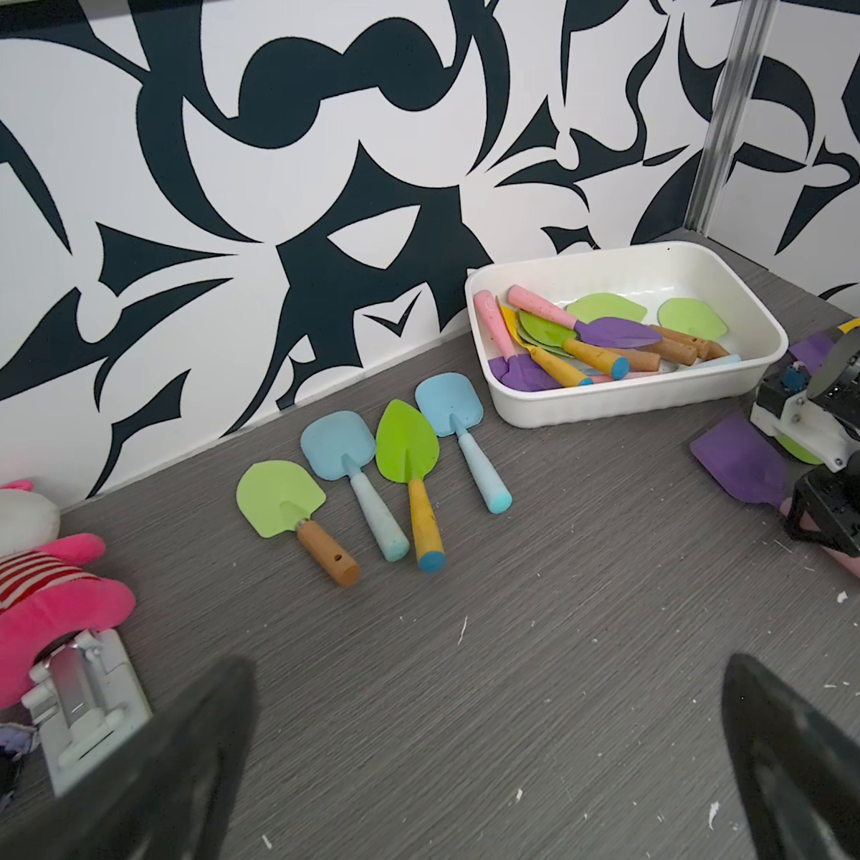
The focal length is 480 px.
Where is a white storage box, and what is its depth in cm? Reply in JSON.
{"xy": [671, 270], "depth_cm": 69.6}
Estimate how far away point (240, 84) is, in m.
0.419
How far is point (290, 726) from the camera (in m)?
0.376
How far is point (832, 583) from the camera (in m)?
0.436
